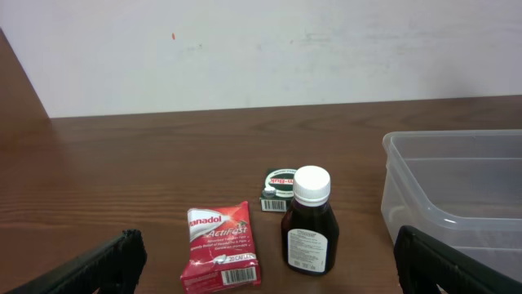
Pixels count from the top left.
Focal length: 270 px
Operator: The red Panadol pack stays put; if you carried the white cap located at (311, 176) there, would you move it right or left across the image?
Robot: Left.
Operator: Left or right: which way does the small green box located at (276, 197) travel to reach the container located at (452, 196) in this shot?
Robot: Right.
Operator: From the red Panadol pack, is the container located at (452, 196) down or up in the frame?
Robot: Up.
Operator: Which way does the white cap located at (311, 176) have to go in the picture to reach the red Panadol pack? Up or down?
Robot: Down.
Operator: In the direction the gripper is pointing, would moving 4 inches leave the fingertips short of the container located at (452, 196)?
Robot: Yes.
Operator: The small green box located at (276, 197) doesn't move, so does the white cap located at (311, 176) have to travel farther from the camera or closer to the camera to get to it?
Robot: Farther.
